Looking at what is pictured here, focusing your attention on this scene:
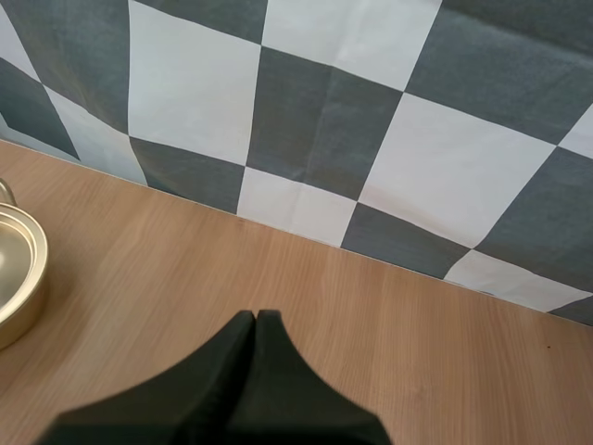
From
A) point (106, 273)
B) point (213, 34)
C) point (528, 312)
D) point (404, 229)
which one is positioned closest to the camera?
point (213, 34)

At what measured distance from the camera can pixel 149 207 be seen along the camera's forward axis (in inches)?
19.71

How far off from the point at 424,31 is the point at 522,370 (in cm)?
41.8

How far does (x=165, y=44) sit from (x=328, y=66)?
18.6cm

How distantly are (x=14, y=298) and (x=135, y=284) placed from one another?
0.399 feet

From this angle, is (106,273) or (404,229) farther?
(404,229)

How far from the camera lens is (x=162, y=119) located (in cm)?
45.6

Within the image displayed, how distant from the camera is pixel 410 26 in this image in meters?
0.324

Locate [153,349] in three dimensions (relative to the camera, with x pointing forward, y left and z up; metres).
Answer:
(0.390, 0.159, -0.134)

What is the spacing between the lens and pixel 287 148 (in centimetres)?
44.7

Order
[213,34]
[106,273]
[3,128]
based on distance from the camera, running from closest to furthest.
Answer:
[213,34], [106,273], [3,128]

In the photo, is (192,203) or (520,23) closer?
(520,23)

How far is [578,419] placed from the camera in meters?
0.427

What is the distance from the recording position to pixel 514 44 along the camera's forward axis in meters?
0.305

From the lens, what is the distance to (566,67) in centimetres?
30.2

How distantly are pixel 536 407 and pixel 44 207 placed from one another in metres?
0.669

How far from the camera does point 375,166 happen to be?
0.426m

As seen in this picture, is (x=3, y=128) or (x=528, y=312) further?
(x=3, y=128)

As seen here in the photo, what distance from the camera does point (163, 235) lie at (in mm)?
477

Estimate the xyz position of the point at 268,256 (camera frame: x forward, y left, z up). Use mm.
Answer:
(488, 41, -41)

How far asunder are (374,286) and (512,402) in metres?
0.211

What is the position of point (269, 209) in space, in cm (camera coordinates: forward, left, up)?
(50.8, 4.2, 2.3)

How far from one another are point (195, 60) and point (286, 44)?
0.109 m
